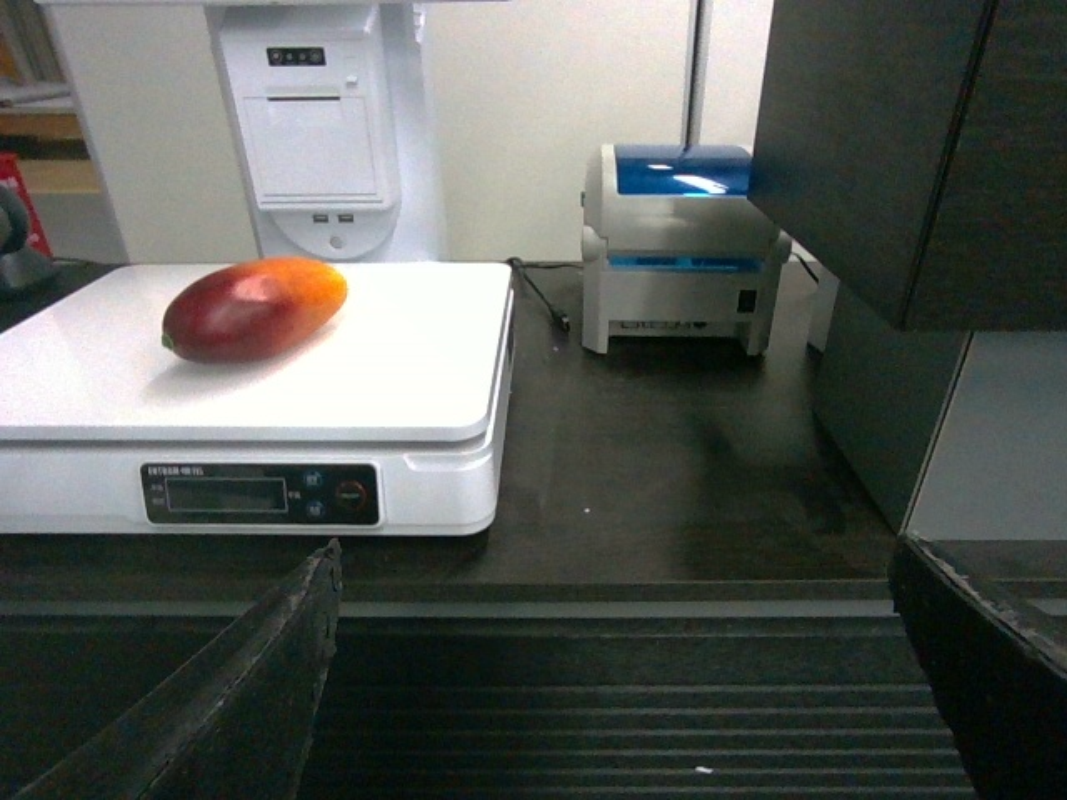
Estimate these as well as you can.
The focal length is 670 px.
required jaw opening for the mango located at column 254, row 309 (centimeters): 6
